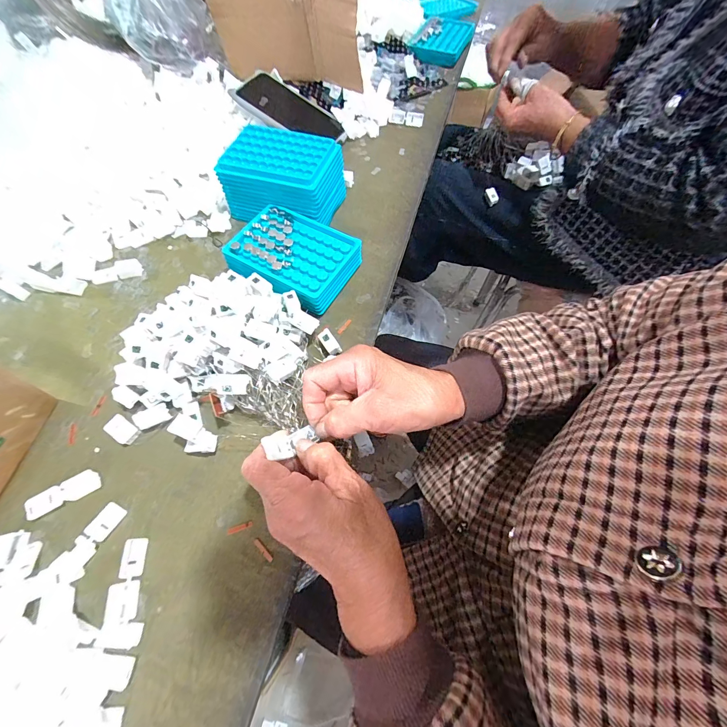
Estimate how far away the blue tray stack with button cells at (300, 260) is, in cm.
39.3
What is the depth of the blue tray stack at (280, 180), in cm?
42.8
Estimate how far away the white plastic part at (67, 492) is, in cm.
29.0
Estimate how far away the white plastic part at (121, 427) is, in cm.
31.3
